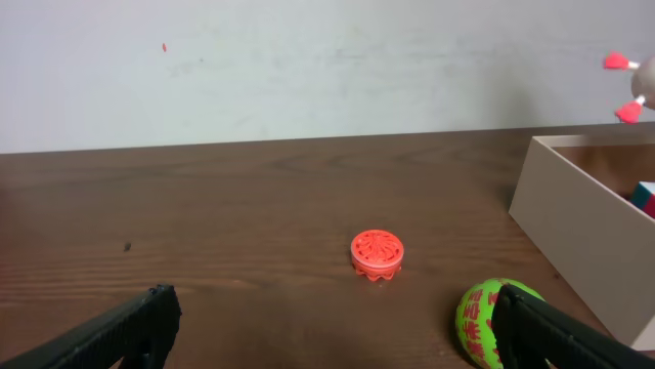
What's the camera's distance to the orange disc at column 378, row 252? Say it as you would aloud.
three hundred twenty-seven millimetres
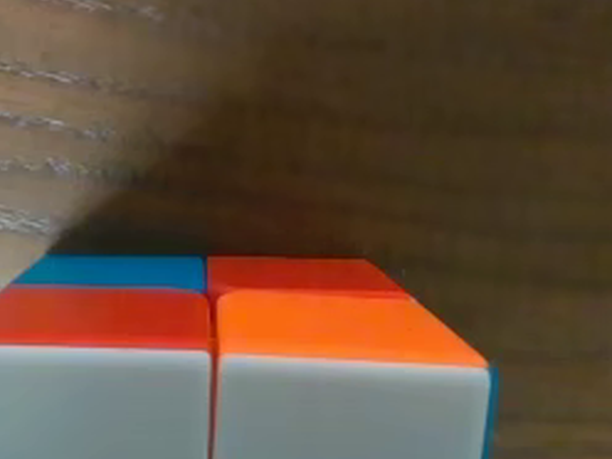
What's the camera's distance to the cube at column 196, row 450? Say it as you would aloud.
seventy-one millimetres
